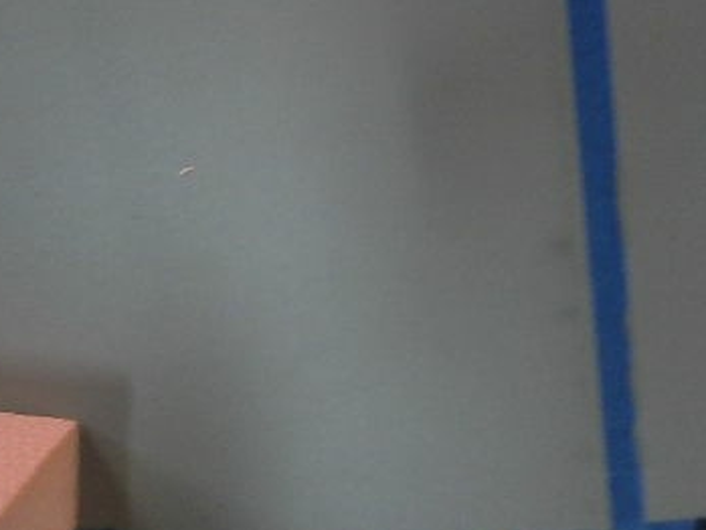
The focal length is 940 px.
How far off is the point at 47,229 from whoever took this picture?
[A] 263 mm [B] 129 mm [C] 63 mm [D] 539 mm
A
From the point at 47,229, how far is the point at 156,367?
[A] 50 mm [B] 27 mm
A
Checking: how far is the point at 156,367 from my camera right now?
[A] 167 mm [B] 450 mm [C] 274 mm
C
